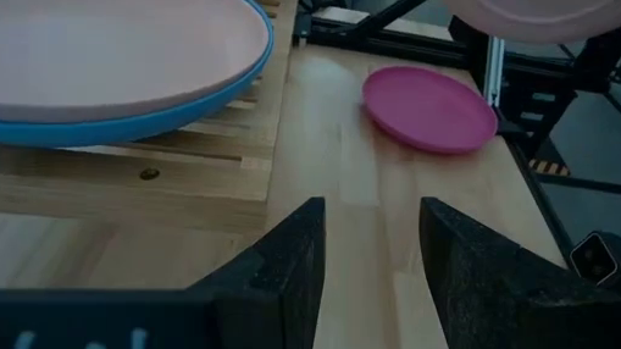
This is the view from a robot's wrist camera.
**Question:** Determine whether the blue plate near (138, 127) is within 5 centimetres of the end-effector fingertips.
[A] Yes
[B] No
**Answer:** [B]

